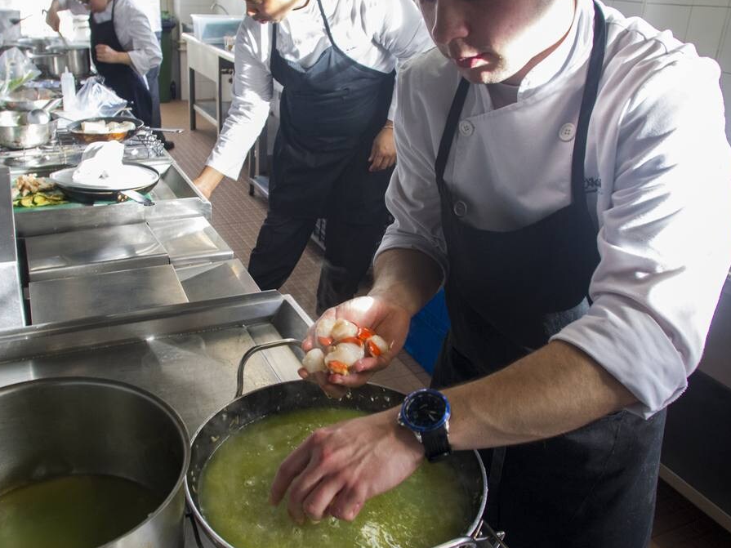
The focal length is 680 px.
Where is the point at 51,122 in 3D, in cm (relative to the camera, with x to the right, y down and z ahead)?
(-138, -67, 287)

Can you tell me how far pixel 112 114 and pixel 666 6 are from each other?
240cm

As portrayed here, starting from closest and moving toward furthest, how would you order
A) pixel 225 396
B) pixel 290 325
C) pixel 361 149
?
pixel 225 396
pixel 290 325
pixel 361 149

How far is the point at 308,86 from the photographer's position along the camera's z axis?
9.10 feet

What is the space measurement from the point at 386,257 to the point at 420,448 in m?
0.59

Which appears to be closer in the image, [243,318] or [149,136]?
[243,318]

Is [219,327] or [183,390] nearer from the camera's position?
[183,390]

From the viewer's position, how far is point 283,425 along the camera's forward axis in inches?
40.7

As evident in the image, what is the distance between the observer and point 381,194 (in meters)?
2.95

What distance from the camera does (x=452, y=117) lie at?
131cm

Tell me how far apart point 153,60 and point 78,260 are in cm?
321

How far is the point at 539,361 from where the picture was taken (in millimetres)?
933

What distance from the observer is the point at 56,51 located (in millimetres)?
4822

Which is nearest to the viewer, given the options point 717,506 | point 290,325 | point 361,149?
point 290,325

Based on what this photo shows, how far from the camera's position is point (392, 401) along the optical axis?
3.42 ft

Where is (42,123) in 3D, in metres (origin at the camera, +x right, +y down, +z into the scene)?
(-1.39, -0.65, 2.81)

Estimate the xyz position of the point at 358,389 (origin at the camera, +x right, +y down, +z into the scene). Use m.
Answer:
(-0.01, 0.18, 1.05)

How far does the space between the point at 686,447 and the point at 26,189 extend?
7.60 ft

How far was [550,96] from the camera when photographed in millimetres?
1167

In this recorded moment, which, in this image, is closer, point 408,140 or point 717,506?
point 408,140

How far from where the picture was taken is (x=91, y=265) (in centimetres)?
164

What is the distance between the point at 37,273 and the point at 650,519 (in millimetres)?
1455

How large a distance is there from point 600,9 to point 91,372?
3.62 feet
